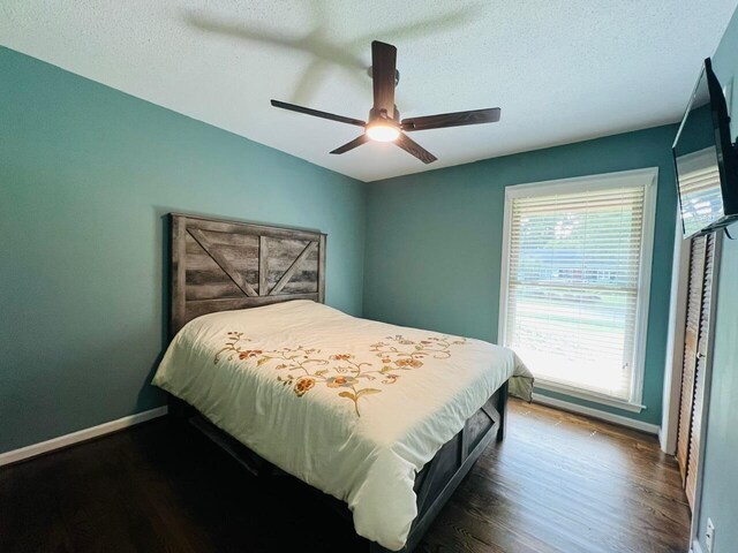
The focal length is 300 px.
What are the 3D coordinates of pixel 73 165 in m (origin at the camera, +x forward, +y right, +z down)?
(2.01, -2.00, -0.75)

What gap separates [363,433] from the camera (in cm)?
120

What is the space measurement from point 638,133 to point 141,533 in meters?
4.32

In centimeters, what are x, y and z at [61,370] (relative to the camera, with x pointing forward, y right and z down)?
(203, -210, 64)

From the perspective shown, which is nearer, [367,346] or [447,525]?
[447,525]

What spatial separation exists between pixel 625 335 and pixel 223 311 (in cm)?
356

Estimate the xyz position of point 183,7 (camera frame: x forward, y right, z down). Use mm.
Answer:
(1461, -909, -1322)

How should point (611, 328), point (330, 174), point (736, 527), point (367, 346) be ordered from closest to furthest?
point (736, 527) < point (367, 346) < point (611, 328) < point (330, 174)

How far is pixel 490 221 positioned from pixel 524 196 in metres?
0.40

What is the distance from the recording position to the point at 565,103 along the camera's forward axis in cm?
214

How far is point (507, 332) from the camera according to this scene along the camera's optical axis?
3.18m

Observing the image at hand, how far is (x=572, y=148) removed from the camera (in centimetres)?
279

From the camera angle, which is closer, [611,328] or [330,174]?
[611,328]

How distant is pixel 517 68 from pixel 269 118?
6.15 feet

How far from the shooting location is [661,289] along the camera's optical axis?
242 cm

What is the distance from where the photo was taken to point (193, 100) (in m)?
2.29

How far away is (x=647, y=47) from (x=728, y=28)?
0.94ft

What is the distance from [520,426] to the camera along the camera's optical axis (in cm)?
253

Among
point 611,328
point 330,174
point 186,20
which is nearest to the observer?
point 186,20

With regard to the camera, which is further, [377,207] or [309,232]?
[377,207]

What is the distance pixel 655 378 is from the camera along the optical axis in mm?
2467

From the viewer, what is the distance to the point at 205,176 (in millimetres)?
2668

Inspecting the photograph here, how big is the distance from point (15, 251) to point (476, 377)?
292 cm
